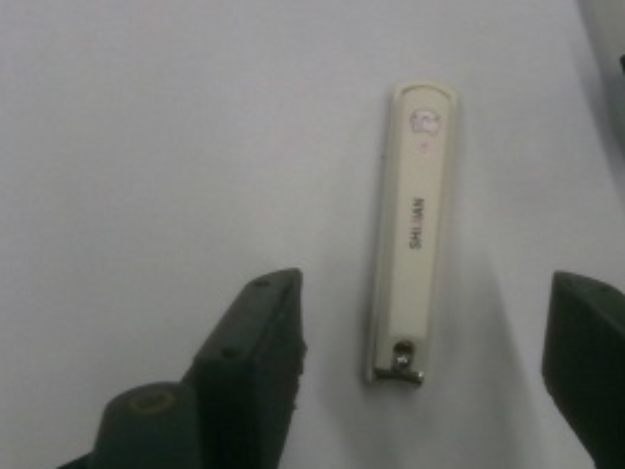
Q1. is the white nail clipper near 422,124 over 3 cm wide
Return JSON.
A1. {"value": false}

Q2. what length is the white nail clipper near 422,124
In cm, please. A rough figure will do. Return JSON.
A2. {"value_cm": 7}

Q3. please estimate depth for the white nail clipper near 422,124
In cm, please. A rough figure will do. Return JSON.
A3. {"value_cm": 12}

